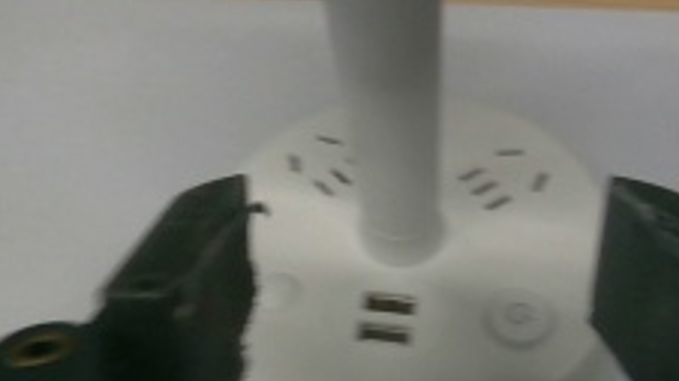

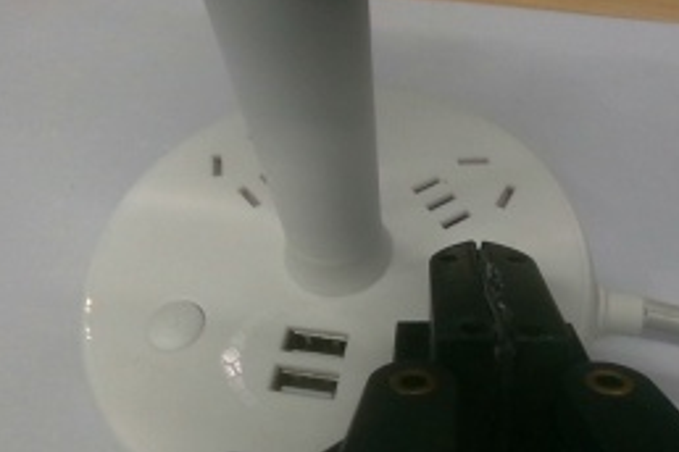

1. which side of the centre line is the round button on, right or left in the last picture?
Left
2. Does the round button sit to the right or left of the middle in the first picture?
Right
